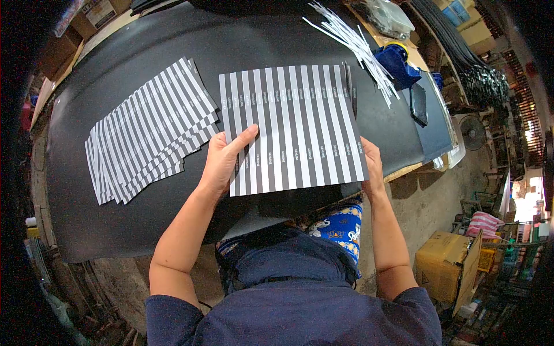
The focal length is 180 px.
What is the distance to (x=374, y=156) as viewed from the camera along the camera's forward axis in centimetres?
28.0

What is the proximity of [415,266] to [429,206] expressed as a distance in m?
0.658

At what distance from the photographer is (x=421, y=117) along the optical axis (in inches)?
17.08

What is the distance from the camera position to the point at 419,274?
1.248m

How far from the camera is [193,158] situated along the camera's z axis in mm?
321

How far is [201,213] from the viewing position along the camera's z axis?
25.4cm

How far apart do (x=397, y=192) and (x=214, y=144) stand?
150.9 cm

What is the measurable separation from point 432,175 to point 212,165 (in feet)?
6.853

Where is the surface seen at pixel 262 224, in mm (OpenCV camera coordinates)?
(-48, 106, 340)

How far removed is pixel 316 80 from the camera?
26.2 centimetres

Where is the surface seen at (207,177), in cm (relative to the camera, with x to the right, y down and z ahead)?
(-11.9, 1.0, 24.8)

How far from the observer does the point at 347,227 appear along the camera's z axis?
1.545 feet

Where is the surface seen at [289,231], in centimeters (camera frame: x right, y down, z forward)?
(0.7, 15.4, 43.5)

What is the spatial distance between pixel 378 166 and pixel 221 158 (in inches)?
10.06

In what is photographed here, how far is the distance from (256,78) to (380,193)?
0.943ft

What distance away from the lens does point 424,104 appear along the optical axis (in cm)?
44.4

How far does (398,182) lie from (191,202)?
1.551 meters

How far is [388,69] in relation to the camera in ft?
1.406

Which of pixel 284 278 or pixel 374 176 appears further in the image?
pixel 284 278
